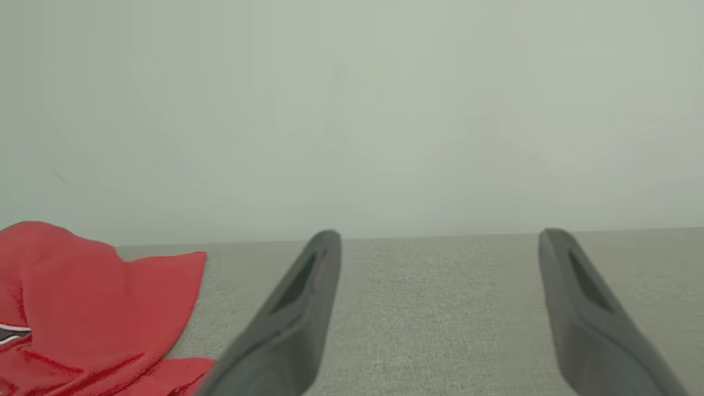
If you stretched a string from the spot at (619, 388) straight to the spot at (82, 370), how long would it be (centimetres)?
=> 30 centimeters
Find the garment and give the pixel.
=> (76, 304)
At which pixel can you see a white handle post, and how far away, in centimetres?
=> not in view
